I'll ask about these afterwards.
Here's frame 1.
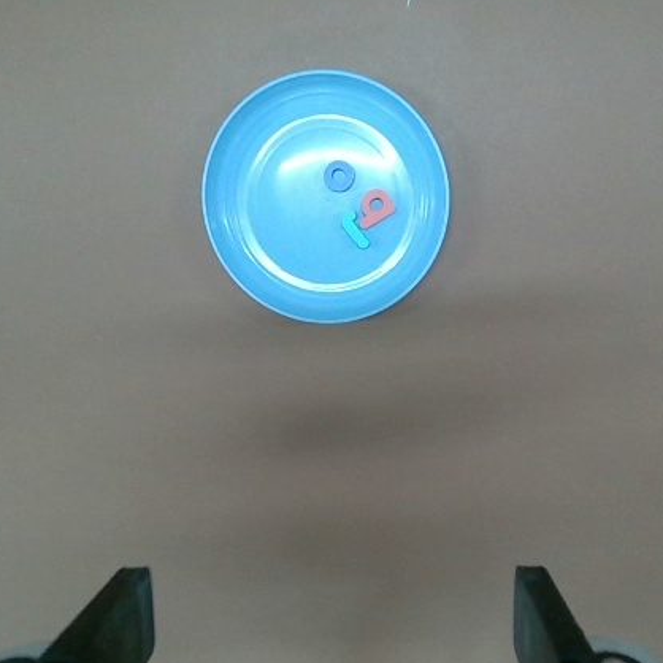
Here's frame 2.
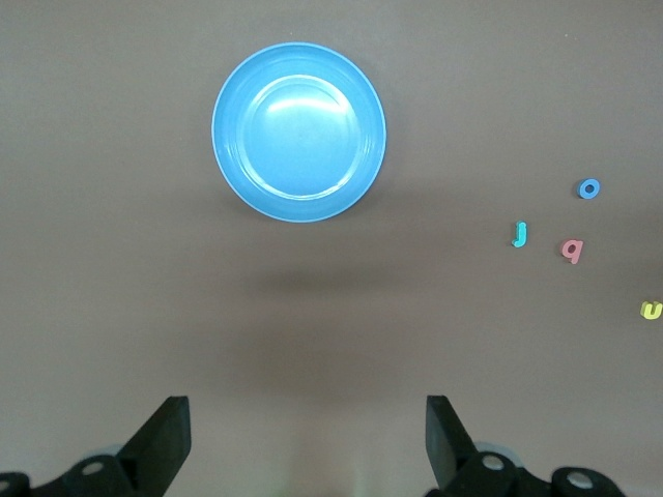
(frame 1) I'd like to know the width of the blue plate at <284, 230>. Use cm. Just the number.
20.0
